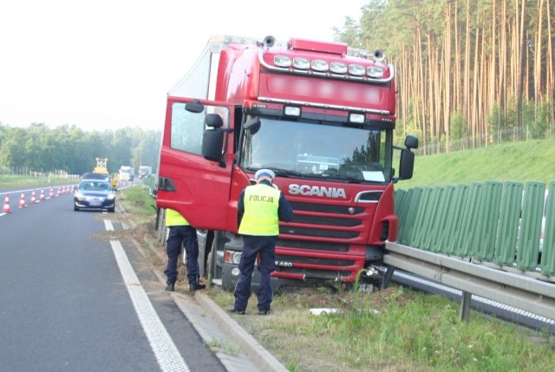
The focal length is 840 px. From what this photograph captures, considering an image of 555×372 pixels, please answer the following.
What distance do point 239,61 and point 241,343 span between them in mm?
5120

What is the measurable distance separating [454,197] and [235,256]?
3061mm

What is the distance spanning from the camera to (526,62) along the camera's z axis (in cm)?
5741

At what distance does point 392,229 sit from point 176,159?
3.17m

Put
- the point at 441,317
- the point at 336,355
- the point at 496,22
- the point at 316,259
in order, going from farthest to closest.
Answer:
the point at 496,22
the point at 316,259
the point at 441,317
the point at 336,355

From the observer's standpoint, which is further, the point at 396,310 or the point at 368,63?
the point at 368,63

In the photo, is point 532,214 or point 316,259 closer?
point 532,214

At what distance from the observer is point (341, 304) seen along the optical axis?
10234 mm

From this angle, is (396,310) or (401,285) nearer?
(396,310)

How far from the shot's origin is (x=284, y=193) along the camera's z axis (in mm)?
11125

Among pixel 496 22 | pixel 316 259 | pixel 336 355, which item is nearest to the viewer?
pixel 336 355

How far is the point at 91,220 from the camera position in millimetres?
30031

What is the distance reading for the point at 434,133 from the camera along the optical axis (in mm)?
74188

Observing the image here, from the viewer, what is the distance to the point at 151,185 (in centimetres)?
2544

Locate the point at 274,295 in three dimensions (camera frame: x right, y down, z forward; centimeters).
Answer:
(-4, 149, 1152)

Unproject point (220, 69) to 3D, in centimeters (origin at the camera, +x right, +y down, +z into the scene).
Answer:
(-86, -177, 1281)

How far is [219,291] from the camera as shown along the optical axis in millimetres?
11789

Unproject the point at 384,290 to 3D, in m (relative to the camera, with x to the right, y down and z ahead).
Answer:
(1.48, 1.45, 11.68)

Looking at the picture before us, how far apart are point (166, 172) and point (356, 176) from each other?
2.65 meters

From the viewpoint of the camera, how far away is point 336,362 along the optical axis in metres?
7.34

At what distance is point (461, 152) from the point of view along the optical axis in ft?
199

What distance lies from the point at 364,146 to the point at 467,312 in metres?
3.09

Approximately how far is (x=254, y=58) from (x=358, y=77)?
147cm
